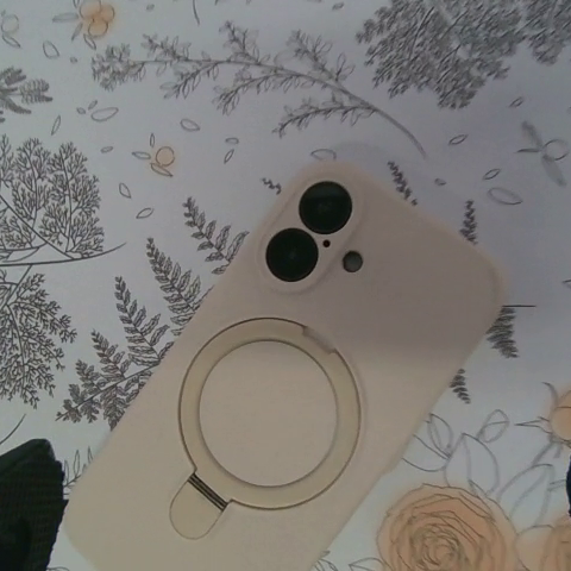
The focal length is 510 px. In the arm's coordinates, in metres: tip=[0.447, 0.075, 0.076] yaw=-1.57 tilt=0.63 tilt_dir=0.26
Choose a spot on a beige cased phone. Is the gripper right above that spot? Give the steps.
Beige cased phone: at (301, 381)
Going straight down, the gripper lands at: (358, 435)
Error right in the picture ≈ -0.017 m
Error up in the picture ≈ 0.016 m
Picture right, in the arm's axes = (cos(yaw), sin(yaw)) = (cos(-1.57), sin(-1.57)) = (0.001, -1.000)
Picture up, in the arm's axes = (-sin(yaw), cos(yaw)) = (1.000, 0.001)
Move = error right · picture right + error up · picture up = -0.017 · (0.001, -1.000) + 0.016 · (1.000, 0.001) = (0.016, 0.017) m
New position = tip + move = (0.447, 0.075) + (0.016, 0.017) = (0.463, 0.092) m
Length of the move = √(0.016² + 0.017²) = 0.023 m
Lined up (within 0.02 m)? 0.023 ≥ 0.02, so no
